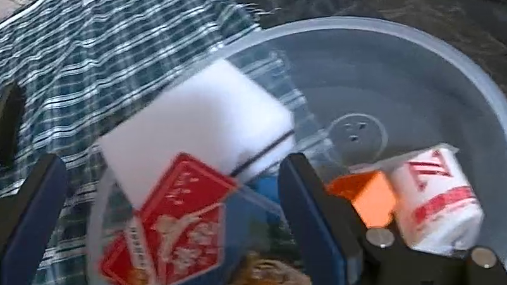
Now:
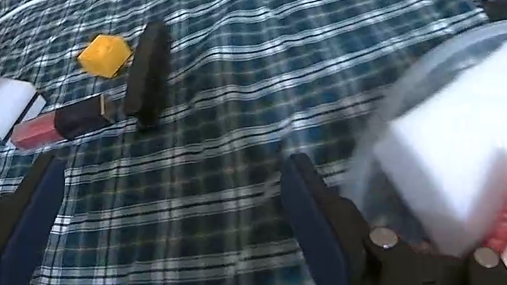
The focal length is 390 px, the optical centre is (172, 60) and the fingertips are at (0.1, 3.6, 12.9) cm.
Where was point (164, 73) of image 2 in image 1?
[17, 125]
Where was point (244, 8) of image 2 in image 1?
[74, 62]
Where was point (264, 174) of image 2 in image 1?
[73, 190]
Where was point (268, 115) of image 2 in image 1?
[79, 145]
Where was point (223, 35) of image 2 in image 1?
[55, 88]
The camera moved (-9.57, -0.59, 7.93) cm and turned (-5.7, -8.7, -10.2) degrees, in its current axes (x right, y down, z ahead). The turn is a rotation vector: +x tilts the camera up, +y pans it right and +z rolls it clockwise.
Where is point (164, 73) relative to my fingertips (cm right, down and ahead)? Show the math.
Same point in image 1: (17, 125)
Lens distortion: too large to triangulate
Depth ≈ 30.3 cm
Right of the camera = (x - centre x) × depth / focal length = (164 - 172) × 30.3 / 390 = -0.6 cm
Down from the camera = (y - centre y) × depth / focal length = (73 - 60) × 30.3 / 390 = 1.0 cm
Offset = (right, down, depth) - fingertips = (-0.6, 1.0, 30.3) - (0.1, 3.6, 12.9) = (-0.7, -2.6, 17.4) cm
Between the fingers? no
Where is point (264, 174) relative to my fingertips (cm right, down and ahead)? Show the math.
Same point in image 1: (73, 190)
Lens distortion: too large to triangulate
Depth ≈ 20.6 cm
Right of the camera ≈ 5.1 cm
Down from the camera ≈ 6.4 cm
Offset = (right, down, depth) - fingertips = (5.1, 6.4, 20.6) - (0.1, 3.6, 12.9) = (5.0, 2.8, 7.7) cm
Between the fingers? no
